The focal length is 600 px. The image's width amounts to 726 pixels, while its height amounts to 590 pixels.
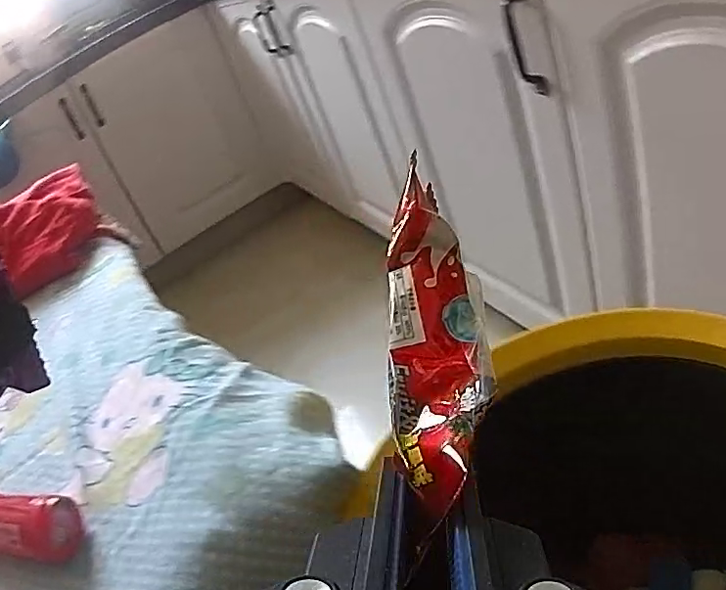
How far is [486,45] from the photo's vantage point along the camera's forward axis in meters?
0.624

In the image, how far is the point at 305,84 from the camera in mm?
1199

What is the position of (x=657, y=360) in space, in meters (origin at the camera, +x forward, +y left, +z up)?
(0.309, -0.166, -0.036)

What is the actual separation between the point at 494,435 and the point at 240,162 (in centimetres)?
151.1

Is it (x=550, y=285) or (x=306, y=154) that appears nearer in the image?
(x=550, y=285)

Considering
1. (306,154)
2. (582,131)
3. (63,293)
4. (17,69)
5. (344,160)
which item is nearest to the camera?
(63,293)

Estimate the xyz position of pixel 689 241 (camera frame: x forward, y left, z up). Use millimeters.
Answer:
(513, -310, 55)

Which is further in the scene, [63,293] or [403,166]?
[403,166]

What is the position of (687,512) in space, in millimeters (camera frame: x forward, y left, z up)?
(347, -220, -148)

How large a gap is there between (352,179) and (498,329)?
46.3 centimetres

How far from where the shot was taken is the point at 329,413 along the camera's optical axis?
0.350 m

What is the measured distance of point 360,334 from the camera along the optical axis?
1260mm

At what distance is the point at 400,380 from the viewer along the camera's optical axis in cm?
13.3

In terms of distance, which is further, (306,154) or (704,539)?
(306,154)

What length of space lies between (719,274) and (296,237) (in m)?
1.294

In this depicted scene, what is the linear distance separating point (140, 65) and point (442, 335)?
1.586 metres

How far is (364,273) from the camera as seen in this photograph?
55.84 inches

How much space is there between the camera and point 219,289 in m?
1.620

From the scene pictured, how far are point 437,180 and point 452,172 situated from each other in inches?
2.38

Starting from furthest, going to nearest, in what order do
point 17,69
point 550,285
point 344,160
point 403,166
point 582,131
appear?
1. point 17,69
2. point 344,160
3. point 403,166
4. point 550,285
5. point 582,131

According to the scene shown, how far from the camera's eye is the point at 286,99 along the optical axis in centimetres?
135.9

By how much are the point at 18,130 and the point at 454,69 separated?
47.92 inches

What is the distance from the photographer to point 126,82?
145.6 cm
